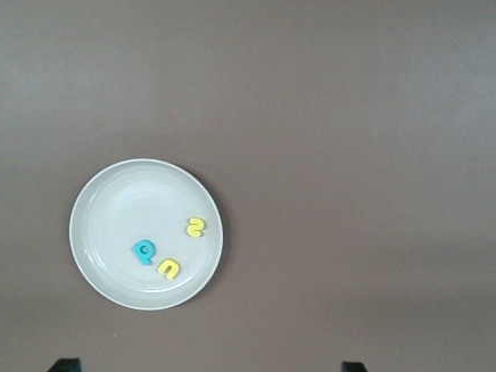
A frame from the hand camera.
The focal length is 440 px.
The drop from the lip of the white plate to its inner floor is 1.6 cm.
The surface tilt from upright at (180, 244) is 88°.
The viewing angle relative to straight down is 6°.
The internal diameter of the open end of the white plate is 18.6 cm.
